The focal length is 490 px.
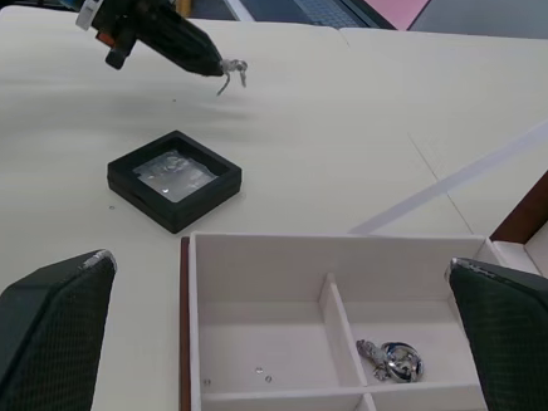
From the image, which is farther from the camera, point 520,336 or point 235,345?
point 235,345

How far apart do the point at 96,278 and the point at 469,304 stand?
0.233ft

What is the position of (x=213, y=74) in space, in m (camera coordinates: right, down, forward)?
(-0.053, -0.112, 0.428)

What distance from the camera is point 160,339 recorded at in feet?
0.853

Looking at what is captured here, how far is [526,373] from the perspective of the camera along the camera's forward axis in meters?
0.078

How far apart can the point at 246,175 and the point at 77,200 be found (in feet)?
0.418

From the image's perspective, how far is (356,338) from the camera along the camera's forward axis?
0.271 meters

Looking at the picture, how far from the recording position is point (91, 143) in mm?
382

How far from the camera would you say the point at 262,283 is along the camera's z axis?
0.871 feet

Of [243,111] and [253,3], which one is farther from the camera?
[253,3]

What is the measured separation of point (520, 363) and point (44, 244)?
287mm

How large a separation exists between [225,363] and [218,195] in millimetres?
132

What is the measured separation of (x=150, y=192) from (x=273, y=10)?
81.3cm

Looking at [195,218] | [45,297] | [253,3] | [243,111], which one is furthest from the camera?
[253,3]

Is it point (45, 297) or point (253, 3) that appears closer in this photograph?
point (45, 297)

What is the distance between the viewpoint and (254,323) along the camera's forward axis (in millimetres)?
268

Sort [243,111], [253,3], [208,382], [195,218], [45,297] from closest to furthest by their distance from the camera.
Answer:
[45,297] < [208,382] < [195,218] < [243,111] < [253,3]

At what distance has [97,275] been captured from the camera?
0.090m

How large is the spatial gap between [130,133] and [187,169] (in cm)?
7.1

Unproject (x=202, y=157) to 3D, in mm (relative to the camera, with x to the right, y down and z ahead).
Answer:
(-54, -35, 369)

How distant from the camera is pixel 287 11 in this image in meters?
1.037

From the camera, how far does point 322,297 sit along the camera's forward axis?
27.3 centimetres

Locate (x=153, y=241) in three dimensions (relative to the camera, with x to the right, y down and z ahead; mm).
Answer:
(-79, 24, 317)
